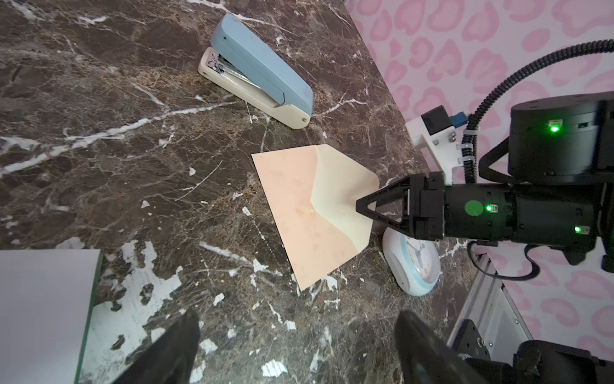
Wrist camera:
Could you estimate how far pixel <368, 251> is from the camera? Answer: 35.6 cm
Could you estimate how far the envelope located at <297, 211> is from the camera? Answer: 30.1 cm
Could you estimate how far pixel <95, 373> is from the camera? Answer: 16.0 cm
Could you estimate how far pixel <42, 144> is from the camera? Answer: 17.8 cm
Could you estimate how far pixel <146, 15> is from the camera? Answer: 26.8 cm
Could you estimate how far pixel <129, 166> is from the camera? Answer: 20.9 cm
